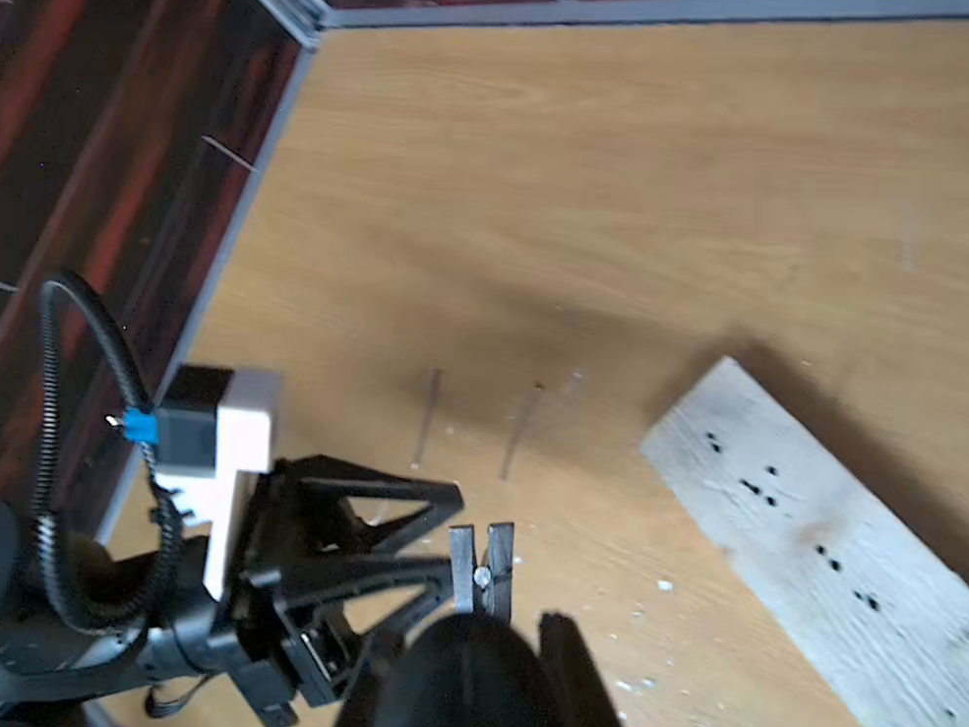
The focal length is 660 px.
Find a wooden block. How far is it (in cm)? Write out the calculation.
Position in the image: (939, 679)
Edge pixels: (782, 626), (903, 524)
Apparent size = √((903 − 782)² + (626 − 524)²) = 158 px
True size ≈ 7.8 cm
Depth = focal length × true size / apparent size = 660 × 7.8 / 158 = 32.6 cm
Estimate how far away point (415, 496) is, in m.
0.337
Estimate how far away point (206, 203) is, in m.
0.804
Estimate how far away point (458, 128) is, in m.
0.635
